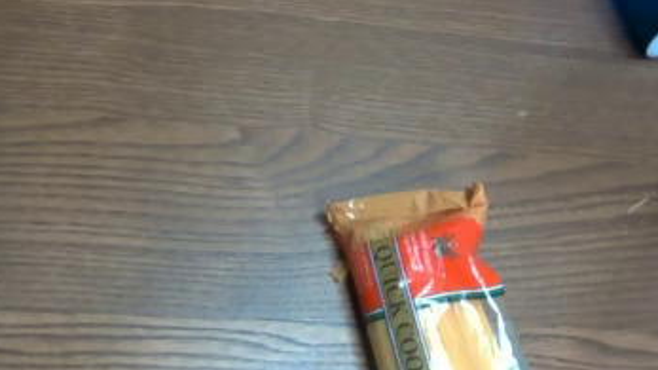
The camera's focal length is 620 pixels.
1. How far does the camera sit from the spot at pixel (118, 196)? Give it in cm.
Its depth is about 36 cm.
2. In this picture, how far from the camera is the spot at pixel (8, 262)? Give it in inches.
Roughly 13 in.
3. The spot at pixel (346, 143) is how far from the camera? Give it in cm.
The depth is 41 cm.
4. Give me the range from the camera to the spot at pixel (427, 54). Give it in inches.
About 18 in from the camera.
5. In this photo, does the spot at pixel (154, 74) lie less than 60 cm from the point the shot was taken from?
Yep.
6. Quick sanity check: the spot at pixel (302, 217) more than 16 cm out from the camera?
Yep.
